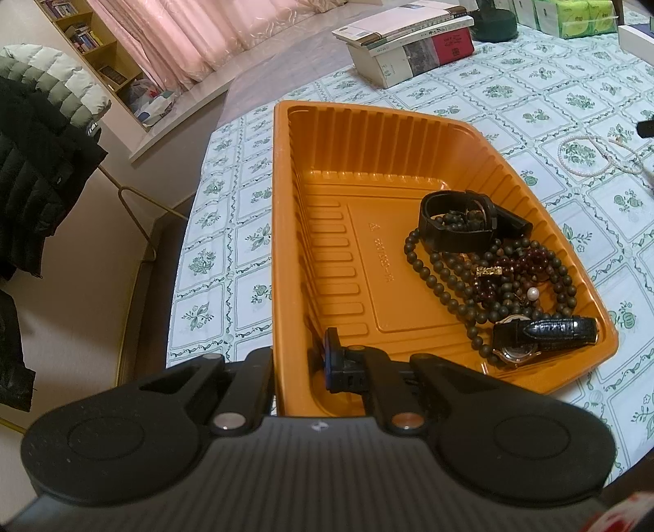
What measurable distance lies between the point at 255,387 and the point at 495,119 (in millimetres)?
411

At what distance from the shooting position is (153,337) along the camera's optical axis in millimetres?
1179

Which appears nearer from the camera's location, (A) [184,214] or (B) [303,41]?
(B) [303,41]

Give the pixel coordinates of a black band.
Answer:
[450,242]

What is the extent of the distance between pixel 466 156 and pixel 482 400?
275mm

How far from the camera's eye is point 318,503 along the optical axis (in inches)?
1.49

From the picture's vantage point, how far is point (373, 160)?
285 mm

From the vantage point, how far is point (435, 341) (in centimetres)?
18.5

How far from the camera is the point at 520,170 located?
0.27 m

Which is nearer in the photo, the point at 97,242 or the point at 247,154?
the point at 247,154

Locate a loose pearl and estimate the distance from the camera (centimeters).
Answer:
[532, 293], 16.9 centimeters

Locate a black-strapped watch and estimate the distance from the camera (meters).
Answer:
[548, 330], 0.142 meters

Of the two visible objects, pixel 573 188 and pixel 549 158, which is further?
pixel 549 158

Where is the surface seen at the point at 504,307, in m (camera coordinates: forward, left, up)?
(0.178, -0.126, -0.033)

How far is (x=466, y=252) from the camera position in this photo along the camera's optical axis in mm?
211

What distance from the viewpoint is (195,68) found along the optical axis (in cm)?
162.1

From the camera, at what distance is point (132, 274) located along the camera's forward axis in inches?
51.63

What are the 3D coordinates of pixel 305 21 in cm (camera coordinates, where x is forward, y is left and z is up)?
(147.7, 8.5, 148.3)

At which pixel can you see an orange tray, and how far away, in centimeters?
(282, 246), 13.9 centimeters

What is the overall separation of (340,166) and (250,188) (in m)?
0.22

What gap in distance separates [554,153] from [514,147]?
0.05m
